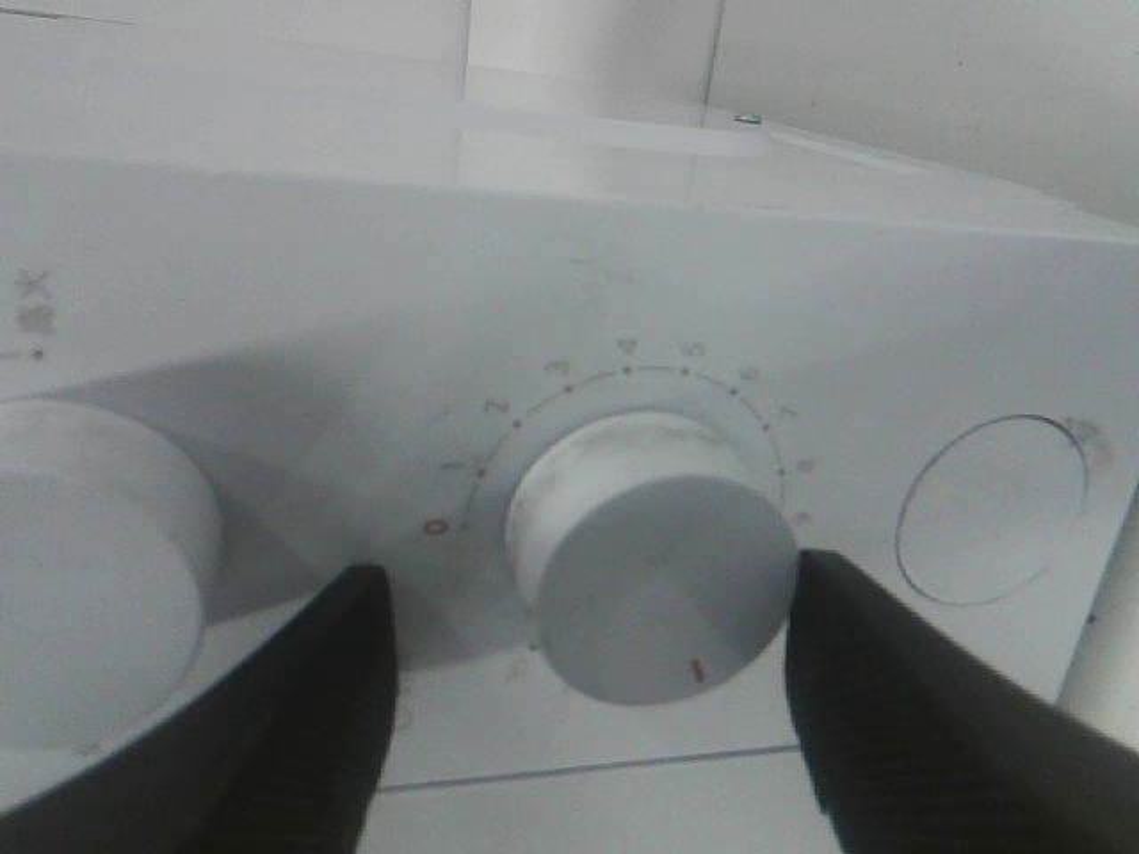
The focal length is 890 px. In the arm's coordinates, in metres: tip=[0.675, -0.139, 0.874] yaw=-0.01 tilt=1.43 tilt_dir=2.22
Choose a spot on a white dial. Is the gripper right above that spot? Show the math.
White dial: pixel (650, 577)
Where the gripper would land: (634, 631)
Offset right in the picture ≈ 0.012 m
Offset up in the picture ≈ 0.004 m
Picture right, in the arm's axes = (cos(yaw), sin(yaw)) = (cos(-0.01), sin(-0.01)) = (1.000, -0.010)
Picture up, in the arm's axes = (-sin(yaw), cos(yaw)) = (0.010, 1.000)
Move = offset right × picture right + offset up × picture up = 0.012 × (1.000, -0.010) + 0.004 × (0.010, 1.000) = (0.012, 0.004) m
Goal = tip + move = (0.675, -0.139) + (0.012, 0.004) = (0.687, -0.135) m
Distance to move = √(0.012² + 0.004²) = 0.013 m
Lined up (within 0.02 m)? 0.013 < 0.02, so yes
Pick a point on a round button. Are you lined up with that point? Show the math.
Round button: pixel (992, 507)
Where the gripper would land: (634, 631)
Offset right in the picture ≈ 0.004 m
Offset up in the picture ≈ 0.023 m
Picture right, in the arm's axes = (cos(yaw), sin(yaw)) = (cos(-0.01), sin(-0.01)) = (1.000, -0.010)
Picture up, in the arm's axes = (-sin(yaw), cos(yaw)) = (0.010, 1.000)
Move = offset right × picture right + offset up × picture up = 0.004 × (1.000, -0.010) + 0.023 × (0.010, 1.000) = (0.004, 0.023) m
Goal = tip + move = (0.675, -0.139) + (0.004, 0.023) = (0.679, -0.116) m
Distance to move = √(0.004² + 0.023²) = 0.023 m
Lined up (within 0.02 m)? 0.023 ≥ 0.02, so no
